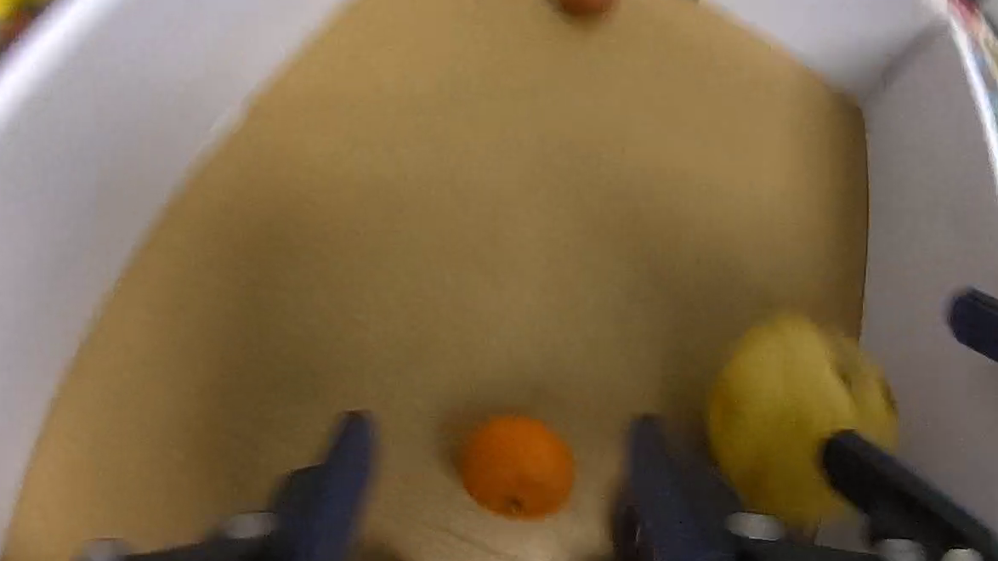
If this shot were displayed mirrored, like a selfie preview, is the big yellow fruit seen at 794,383 on the right or left of the orange seen at 515,463?
=> left
If I put my fingers on the right side of the orange seen at 515,463, from the camera's view, are they between the orange seen at 515,463 and the big yellow fruit seen at 794,383?
=> yes
